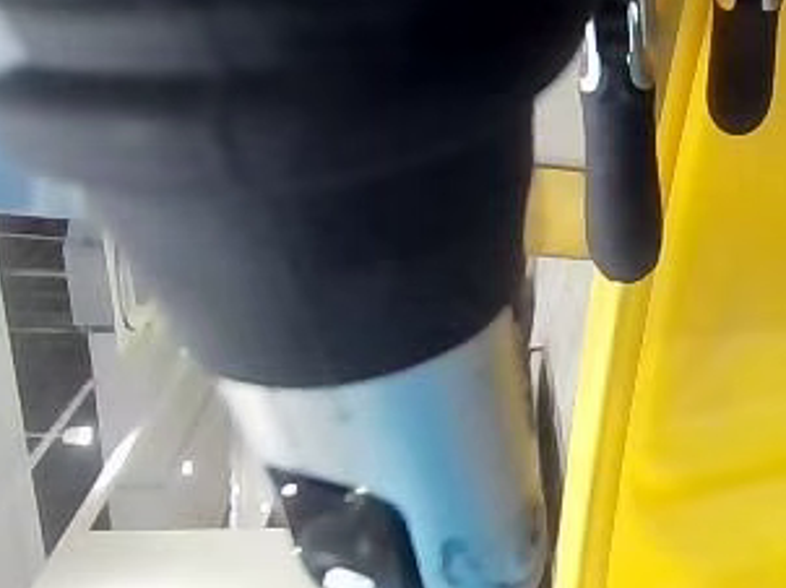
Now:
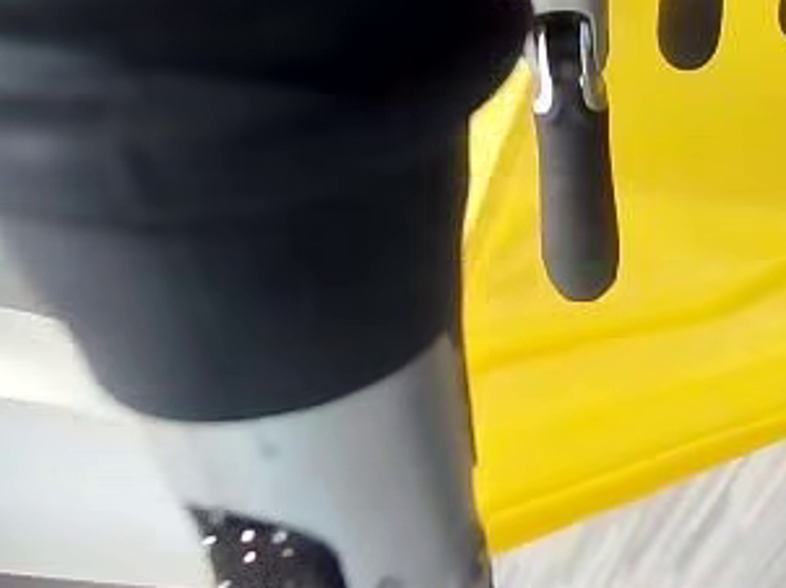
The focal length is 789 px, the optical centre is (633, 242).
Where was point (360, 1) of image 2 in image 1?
on the gripper
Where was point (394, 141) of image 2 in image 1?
on the gripper
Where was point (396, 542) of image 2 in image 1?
on the gripper
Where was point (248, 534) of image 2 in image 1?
on the gripper
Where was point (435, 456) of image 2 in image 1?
on the gripper
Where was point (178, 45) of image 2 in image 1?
on the gripper
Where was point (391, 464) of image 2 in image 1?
on the gripper
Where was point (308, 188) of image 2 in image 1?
on the gripper
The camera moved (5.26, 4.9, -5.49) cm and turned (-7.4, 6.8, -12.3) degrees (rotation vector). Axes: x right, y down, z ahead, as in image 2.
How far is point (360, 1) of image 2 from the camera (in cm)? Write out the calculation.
Match in image 1: it moves with the camera, so can't triangulate
Depth: about 4.9 cm
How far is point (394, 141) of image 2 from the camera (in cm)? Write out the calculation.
Match in image 1: it moves with the camera, so can't triangulate
Depth: about 5.1 cm
